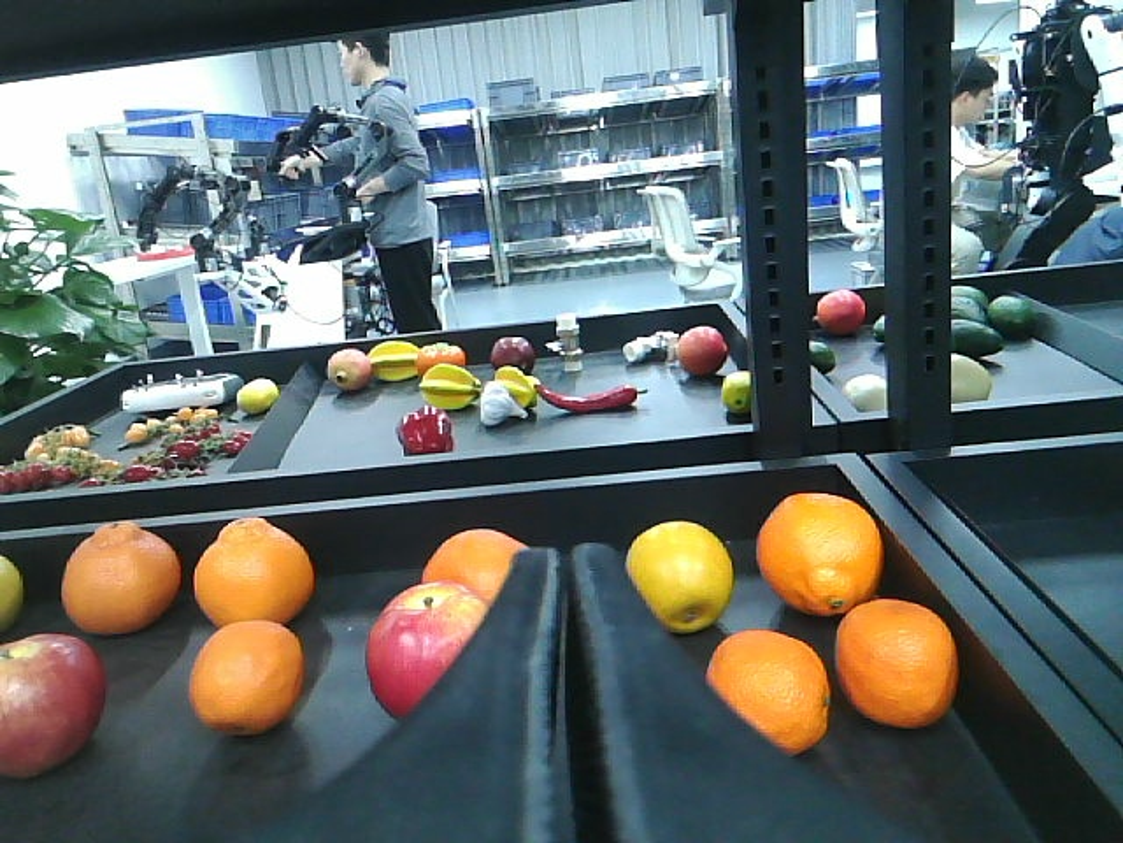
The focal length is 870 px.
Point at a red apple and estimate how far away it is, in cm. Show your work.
Position in the image: (53, 675)
Edge pixels: (53, 634), (53, 766)
Apparent span = 766 − 634 = 132 px
Physical span ≈ 8.7 cm
Depth = focal length × physical span ÷ apparent span = 870 × 8.7 ÷ 132 = 57.3 cm
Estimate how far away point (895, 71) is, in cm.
73.4
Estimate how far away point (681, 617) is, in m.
0.65
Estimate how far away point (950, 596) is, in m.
0.56
